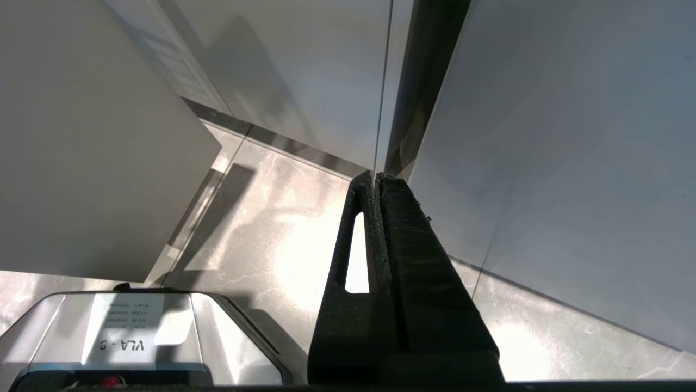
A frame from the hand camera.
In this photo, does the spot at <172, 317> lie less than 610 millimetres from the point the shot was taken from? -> Yes
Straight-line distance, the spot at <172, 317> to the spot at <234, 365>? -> 113 millimetres
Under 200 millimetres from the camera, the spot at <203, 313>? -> No
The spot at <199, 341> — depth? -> 457 millimetres
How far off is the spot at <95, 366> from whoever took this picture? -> 459 millimetres
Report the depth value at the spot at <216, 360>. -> 445 millimetres
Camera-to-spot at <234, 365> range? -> 439 millimetres
